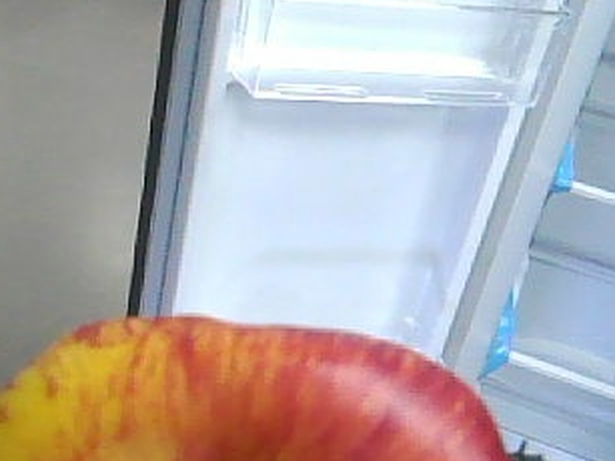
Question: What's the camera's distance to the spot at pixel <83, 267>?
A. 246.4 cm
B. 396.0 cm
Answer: A. 246.4 cm

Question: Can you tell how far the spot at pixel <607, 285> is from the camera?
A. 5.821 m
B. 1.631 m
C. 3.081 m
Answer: B. 1.631 m

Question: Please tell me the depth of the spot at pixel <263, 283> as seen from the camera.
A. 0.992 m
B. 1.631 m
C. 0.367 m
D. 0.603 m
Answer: A. 0.992 m

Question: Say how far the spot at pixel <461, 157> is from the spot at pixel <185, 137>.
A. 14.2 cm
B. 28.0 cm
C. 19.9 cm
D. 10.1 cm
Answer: B. 28.0 cm

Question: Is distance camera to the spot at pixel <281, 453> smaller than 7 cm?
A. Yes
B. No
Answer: B. No

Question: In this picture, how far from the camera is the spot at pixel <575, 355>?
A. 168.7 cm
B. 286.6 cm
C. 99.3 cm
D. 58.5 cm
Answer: A. 168.7 cm

